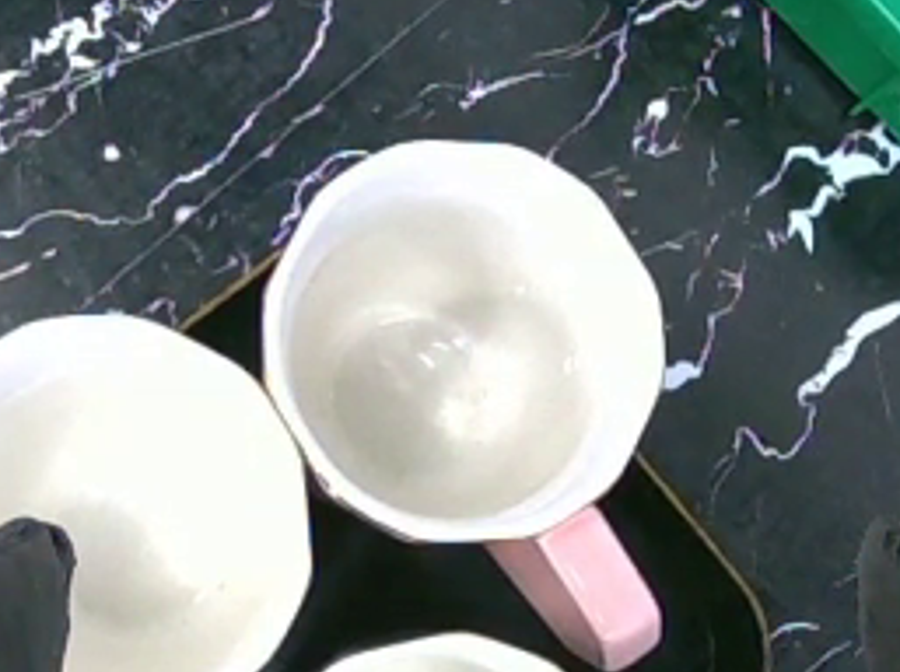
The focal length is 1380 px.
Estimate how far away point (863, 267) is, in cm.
42.3
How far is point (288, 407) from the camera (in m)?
0.270
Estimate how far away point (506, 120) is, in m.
0.411
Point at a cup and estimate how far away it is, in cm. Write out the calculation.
Position in the image: (464, 316)
Endpoints: (273, 401), (651, 405)
Apparent span = sqrt((651 - 273)^2 + (405 - 401)^2) = 378 px
True span ≈ 7.7 cm
Distance = focal length * true span / apparent span = 1380 * 7.7 / 378 = 28.1 cm
